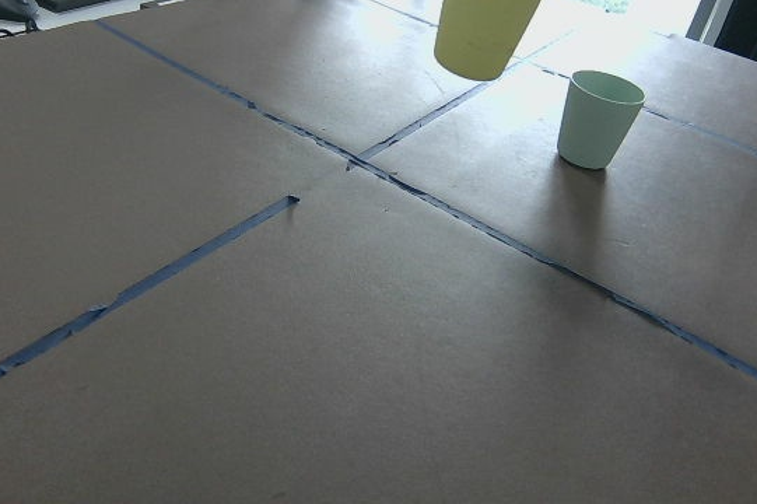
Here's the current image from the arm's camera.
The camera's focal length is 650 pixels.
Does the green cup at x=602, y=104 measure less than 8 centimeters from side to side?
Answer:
Yes.
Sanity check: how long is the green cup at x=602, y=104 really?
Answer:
10.2 centimeters.
